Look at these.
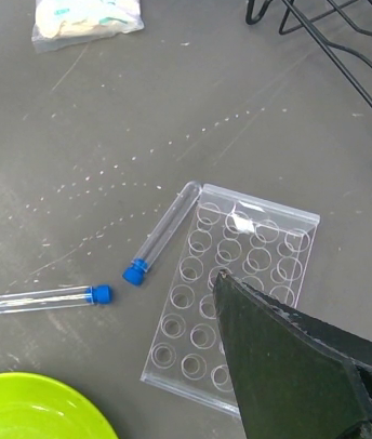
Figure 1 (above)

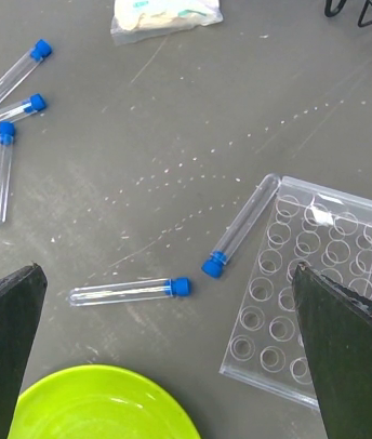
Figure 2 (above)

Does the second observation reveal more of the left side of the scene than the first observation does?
yes
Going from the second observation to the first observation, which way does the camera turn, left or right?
right
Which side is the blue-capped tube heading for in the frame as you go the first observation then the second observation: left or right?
right
